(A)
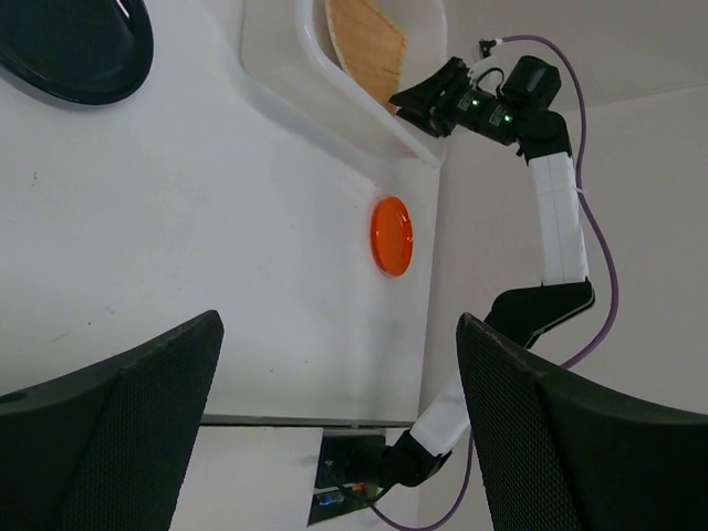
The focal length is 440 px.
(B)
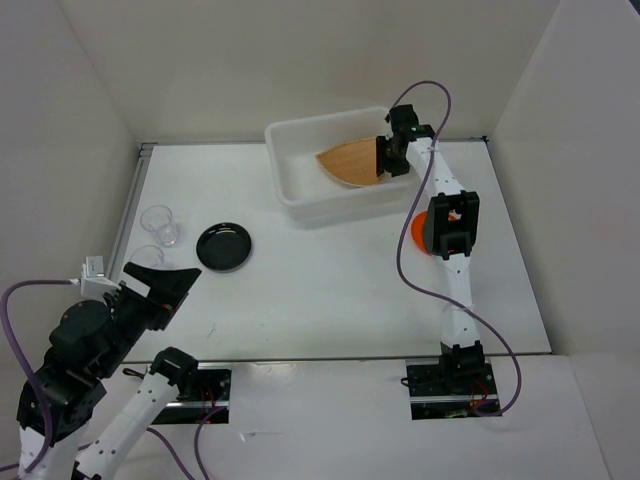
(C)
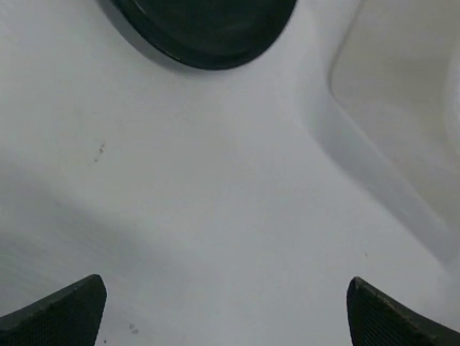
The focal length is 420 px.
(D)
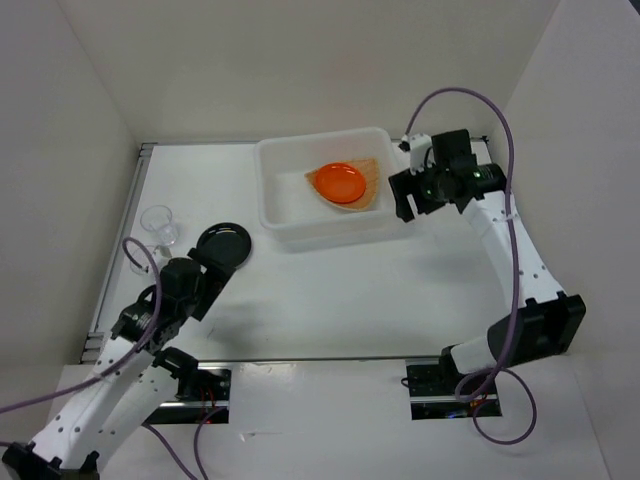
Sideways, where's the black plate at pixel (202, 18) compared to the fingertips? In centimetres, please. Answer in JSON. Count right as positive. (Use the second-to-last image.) {"right_cm": -1.6}
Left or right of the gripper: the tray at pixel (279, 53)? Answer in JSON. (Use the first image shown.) {"answer": "left"}
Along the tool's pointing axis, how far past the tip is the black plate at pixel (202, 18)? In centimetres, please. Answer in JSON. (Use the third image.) {"answer_cm": 16.5}
